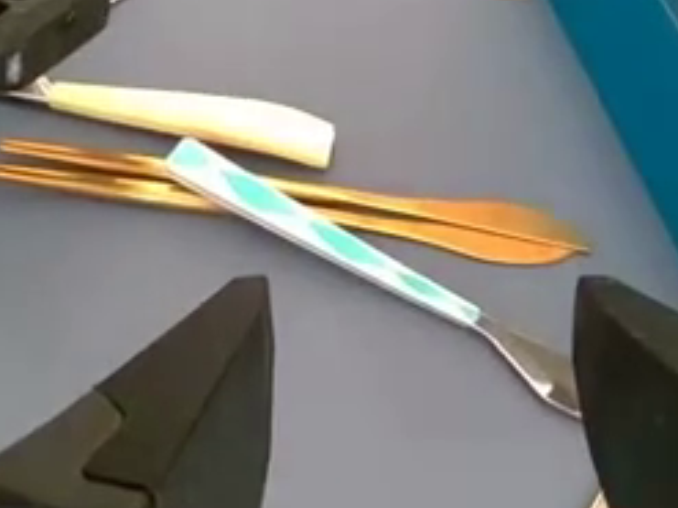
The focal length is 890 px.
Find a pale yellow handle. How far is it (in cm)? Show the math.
Position in the image: (259, 127)
Endpoints: (56, 82), (332, 143)
Apparent size = sqrt((332 - 56)^2 + (143 - 82)^2) = 283 px
Actual size: about 10.8 cm
Depth = focal length * actual size / apparent size = 890 * 10.8 / 283 = 34.0 cm
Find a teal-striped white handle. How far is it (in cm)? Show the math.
Position in the image: (204, 171)
Endpoints: (171, 152), (475, 322)
Apparent size = sqrt((475 - 171)^2 + (322 - 152)^2) = 348 px
Actual size: about 12.0 cm
Depth = focal length * actual size / apparent size = 890 * 12.0 / 348 = 30.7 cm
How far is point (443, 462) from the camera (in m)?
0.273
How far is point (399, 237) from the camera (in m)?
0.319
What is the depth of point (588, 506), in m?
0.269
